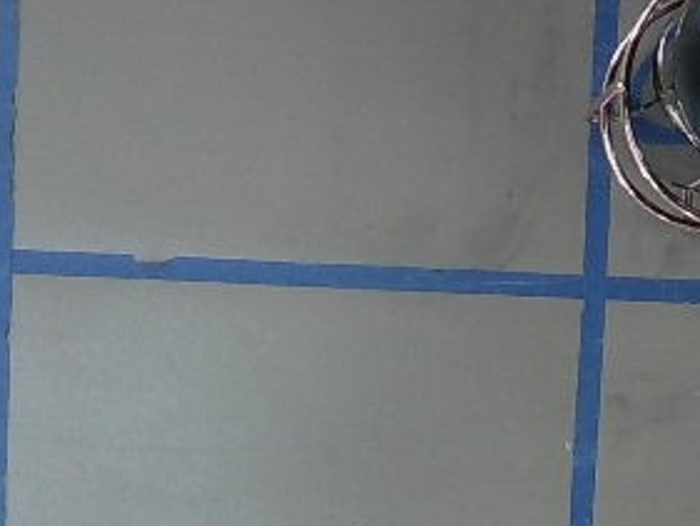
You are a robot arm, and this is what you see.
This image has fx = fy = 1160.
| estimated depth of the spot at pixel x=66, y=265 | 0.498 metres |
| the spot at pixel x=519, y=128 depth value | 0.476 metres |
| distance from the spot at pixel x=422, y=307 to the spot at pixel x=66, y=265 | 0.148 metres |
